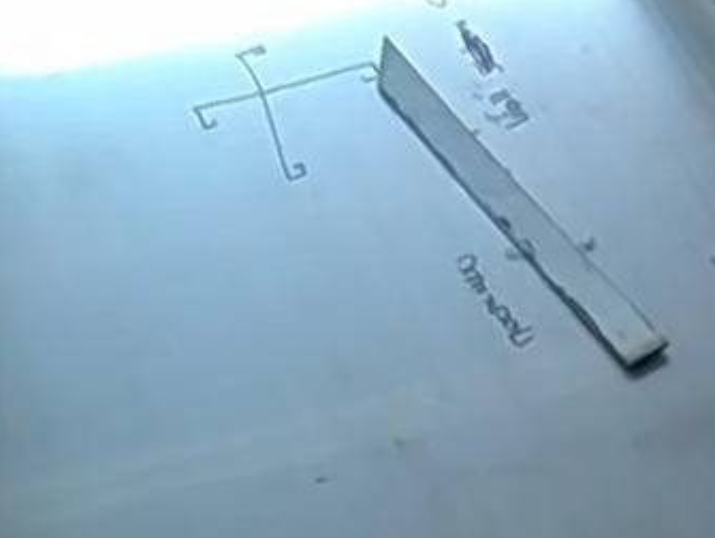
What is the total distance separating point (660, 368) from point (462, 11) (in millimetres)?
244

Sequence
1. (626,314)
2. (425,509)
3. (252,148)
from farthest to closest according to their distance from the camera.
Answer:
(252,148), (626,314), (425,509)

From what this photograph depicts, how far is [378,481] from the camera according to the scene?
519 mm

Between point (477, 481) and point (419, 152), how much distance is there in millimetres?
180

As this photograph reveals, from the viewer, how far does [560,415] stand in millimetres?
526

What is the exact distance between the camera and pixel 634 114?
25.47 inches

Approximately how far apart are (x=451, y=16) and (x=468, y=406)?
0.812 feet

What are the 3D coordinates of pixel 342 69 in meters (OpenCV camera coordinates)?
(-0.007, -0.095, 0.675)

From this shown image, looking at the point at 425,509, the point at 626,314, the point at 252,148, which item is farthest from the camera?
the point at 252,148

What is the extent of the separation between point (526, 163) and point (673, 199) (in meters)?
0.066

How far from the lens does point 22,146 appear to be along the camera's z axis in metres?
0.652

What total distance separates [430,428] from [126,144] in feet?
0.719

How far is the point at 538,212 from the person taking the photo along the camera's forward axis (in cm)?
59.8

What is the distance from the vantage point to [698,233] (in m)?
0.587

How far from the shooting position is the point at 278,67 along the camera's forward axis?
2.229 feet

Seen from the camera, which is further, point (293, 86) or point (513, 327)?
point (293, 86)

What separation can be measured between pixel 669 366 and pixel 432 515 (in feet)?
0.364

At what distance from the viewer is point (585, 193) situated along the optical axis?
0.605 m

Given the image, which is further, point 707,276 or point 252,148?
point 252,148

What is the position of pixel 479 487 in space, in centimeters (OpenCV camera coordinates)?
(4.3, 7.8, 51.1)

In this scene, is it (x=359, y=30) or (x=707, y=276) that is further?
(x=359, y=30)

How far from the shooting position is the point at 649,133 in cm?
63.6

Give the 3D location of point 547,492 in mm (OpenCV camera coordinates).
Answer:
(68, 79, 509)
